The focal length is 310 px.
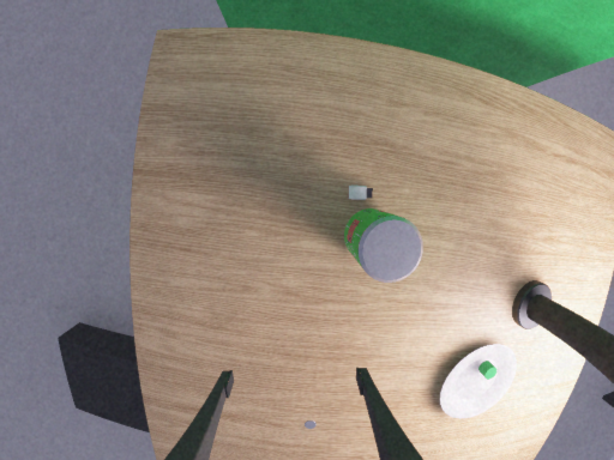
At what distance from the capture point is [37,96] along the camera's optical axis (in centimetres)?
121.5

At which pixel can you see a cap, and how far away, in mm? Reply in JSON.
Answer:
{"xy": [487, 369], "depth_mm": 448}

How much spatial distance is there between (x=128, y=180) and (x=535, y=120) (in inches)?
60.27

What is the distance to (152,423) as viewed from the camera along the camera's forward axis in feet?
1.55

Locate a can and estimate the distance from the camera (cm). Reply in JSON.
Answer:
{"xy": [384, 244], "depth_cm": 32.4}

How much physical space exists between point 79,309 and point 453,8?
2055 millimetres

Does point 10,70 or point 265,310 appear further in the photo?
point 10,70

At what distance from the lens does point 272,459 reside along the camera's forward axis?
0.49m

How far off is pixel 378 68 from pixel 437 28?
1.413ft

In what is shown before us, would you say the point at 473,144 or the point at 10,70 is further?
the point at 10,70

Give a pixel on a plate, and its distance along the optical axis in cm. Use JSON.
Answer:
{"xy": [471, 385], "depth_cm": 47.7}

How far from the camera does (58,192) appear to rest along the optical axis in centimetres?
130.3

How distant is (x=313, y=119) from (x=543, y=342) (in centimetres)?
60.6

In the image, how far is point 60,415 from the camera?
151.2 cm

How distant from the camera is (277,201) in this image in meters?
0.42

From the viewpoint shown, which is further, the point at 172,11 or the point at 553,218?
the point at 172,11

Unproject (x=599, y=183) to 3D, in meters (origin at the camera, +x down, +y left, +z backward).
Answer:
(-0.094, -0.593, -0.436)

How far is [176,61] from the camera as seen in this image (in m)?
0.39

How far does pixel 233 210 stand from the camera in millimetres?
423

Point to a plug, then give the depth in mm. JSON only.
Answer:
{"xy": [360, 192], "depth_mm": 417}

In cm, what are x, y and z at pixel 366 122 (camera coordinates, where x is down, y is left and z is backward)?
(-14.8, -8.2, -41.1)
